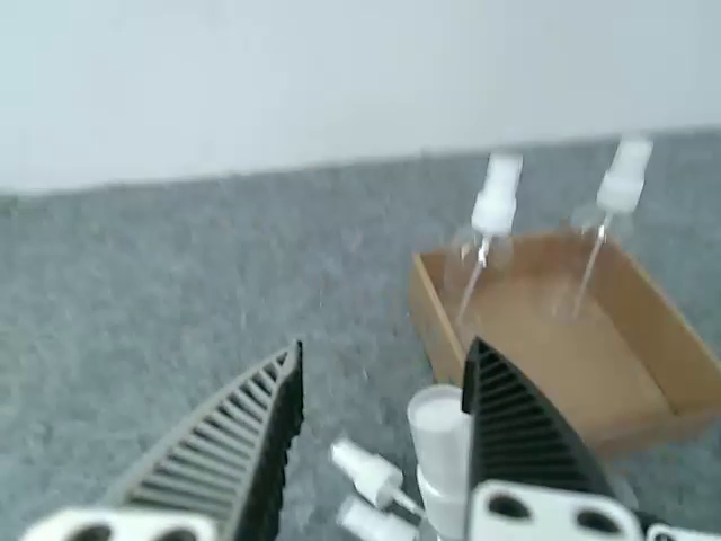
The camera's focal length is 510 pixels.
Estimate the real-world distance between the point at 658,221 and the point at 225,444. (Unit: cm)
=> 46.2 centimeters
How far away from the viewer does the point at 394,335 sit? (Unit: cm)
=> 37.5 centimeters
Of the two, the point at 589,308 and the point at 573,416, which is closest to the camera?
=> The point at 573,416
